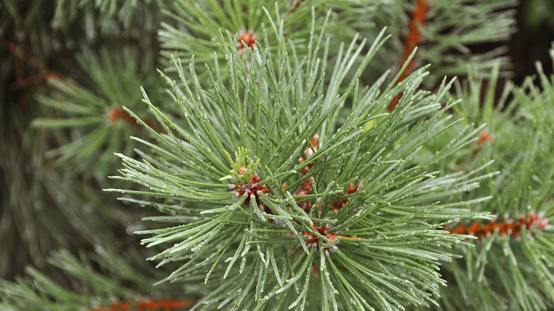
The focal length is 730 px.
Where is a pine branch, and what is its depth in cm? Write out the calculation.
Position in the image: (300, 197)
Endpoints: (149, 104), (441, 280)
Size in the image = sqrt((441 - 149)^2 + (280 - 104)^2) = 341 px
Physical size: about 16.1 cm
Depth = focal length * physical size / size in the image = 730 * 16.1 / 341 = 34.5 cm
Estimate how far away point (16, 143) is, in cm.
61.0
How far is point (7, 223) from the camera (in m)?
0.625
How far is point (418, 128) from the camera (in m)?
0.371
